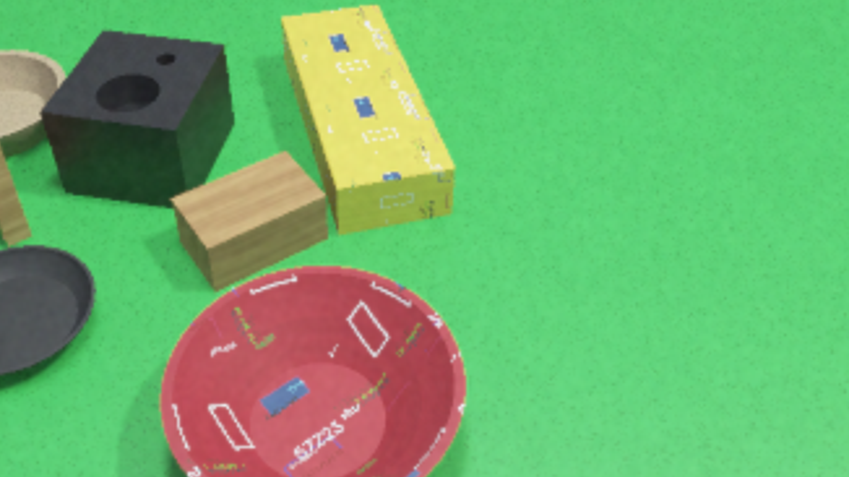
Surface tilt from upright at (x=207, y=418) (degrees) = 44
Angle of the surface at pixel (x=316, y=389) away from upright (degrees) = 90
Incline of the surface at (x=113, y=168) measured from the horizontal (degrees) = 90
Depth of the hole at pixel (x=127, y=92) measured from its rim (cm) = 2
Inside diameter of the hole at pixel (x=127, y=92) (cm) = 3
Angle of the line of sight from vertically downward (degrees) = 44
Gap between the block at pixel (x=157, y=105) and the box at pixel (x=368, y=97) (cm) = 4
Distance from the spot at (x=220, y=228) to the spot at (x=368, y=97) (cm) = 11
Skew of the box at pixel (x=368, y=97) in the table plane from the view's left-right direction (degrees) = 73
